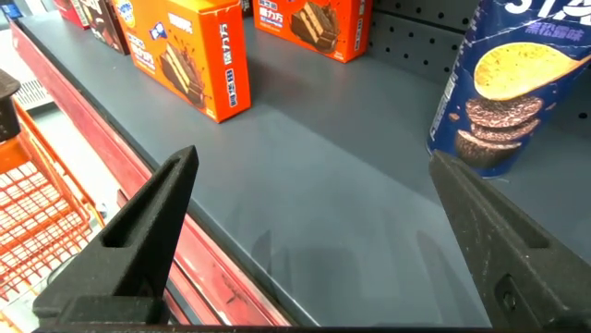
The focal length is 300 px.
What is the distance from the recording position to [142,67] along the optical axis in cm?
35.0

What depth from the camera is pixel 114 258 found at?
7.2cm

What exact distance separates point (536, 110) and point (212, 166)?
240 mm

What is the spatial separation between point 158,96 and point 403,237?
0.899ft

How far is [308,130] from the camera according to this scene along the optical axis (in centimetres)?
28.0

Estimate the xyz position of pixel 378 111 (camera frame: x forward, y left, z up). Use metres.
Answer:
(0.299, -0.083, 0.054)

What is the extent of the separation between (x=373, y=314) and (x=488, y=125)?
0.518ft

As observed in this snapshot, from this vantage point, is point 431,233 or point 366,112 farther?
point 366,112

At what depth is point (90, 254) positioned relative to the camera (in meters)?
0.073

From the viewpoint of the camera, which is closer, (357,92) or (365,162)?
(365,162)

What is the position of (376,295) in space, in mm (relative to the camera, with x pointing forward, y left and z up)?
(183, -50, -78)

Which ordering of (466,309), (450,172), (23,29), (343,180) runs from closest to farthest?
(450,172) < (466,309) < (343,180) < (23,29)

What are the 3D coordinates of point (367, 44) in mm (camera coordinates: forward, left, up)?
(407, -98, 163)

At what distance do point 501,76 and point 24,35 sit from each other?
1.805ft

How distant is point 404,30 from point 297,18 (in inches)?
5.47

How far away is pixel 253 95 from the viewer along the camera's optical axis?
1.052 feet

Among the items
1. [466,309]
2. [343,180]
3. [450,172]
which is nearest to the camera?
[450,172]

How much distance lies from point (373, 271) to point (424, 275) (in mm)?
31

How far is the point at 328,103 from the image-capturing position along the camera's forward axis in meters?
0.310

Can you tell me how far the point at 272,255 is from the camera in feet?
0.653

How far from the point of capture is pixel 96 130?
32.1 cm

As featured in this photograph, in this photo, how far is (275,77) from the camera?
34.7cm

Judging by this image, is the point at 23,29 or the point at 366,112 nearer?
the point at 366,112
